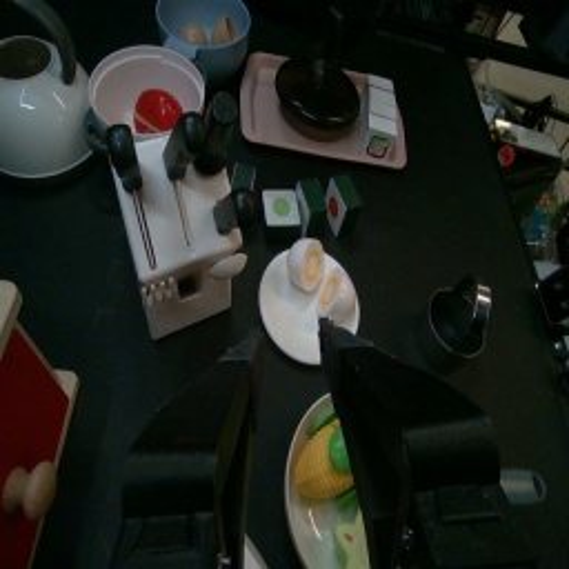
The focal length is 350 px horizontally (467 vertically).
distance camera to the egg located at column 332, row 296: 13 in.
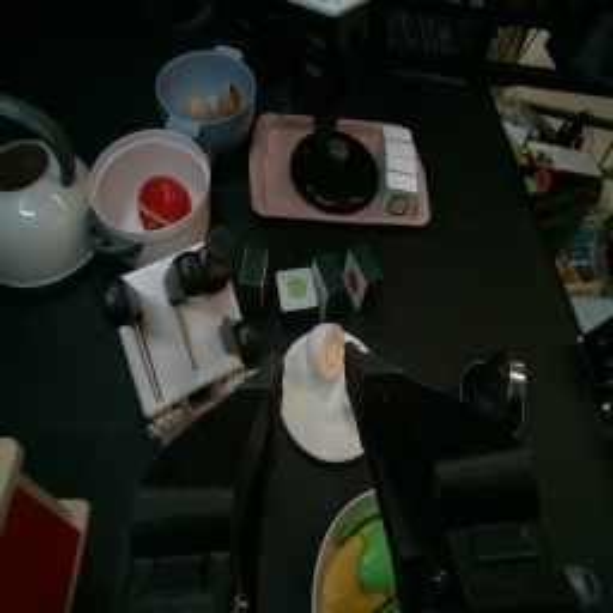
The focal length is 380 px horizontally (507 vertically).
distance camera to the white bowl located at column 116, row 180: 16 in.
